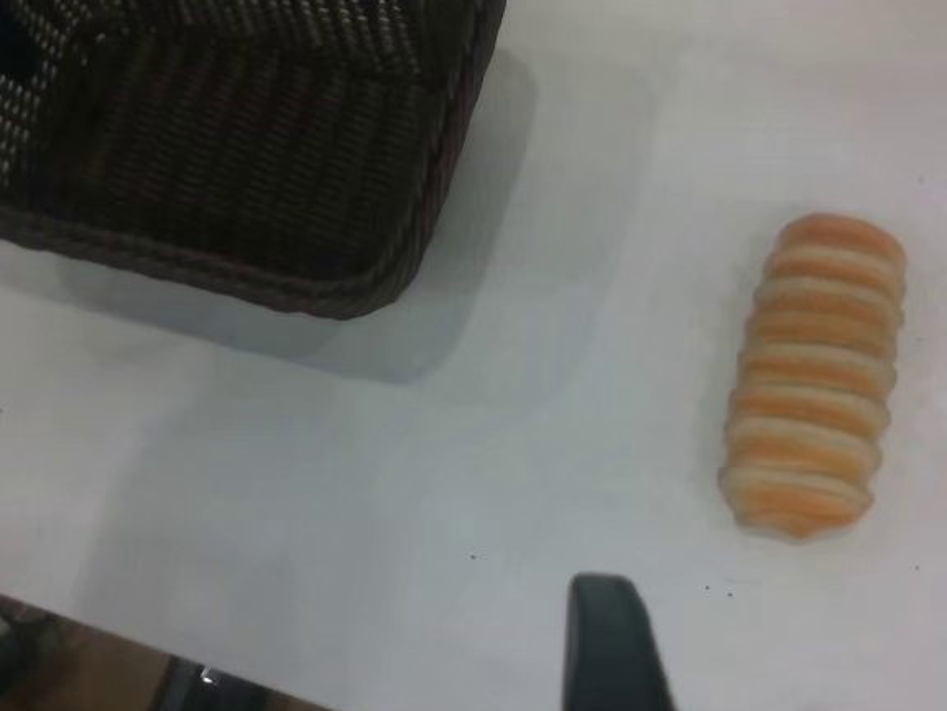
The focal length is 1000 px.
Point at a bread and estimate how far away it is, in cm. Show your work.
Location: (813, 397)
Endpoints: (784, 535), (847, 217)
Apparent size = √((847 − 784)² + (535 − 217)²) = 324 px
True size ≈ 14.6 cm
Distance from the camera = focal length × true size / apparent size = 1000 × 14.6 / 324 = 45.1 cm
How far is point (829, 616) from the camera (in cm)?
43.7
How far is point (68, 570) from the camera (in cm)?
52.1
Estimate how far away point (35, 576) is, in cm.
52.4
